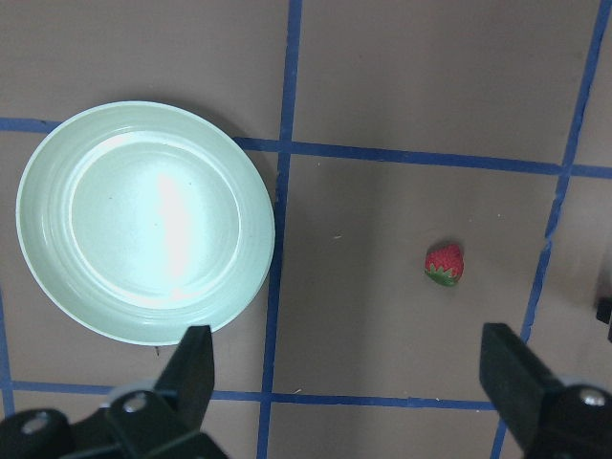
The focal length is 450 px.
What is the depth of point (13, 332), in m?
0.394
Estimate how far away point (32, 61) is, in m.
0.334
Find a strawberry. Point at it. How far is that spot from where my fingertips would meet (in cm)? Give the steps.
Where the fingertips would meet: at (346, 336), depth ≈ 15.9 cm
Strawberry: at (443, 262), depth ≈ 37.2 cm
Forward = object depth - fingertip depth = 37.2 - 15.9 = 21.3 cm
Right of the fingertips ≈ 9.6 cm
Down from the fingertips ≈ -1.0 cm
Straight-line distance = sqrt(forward^2 + right^2 + down^2) = sqrt(21.3^2 + 9.6^2 + (-1.0)^2) = 23.4 cm
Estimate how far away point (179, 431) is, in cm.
8.6
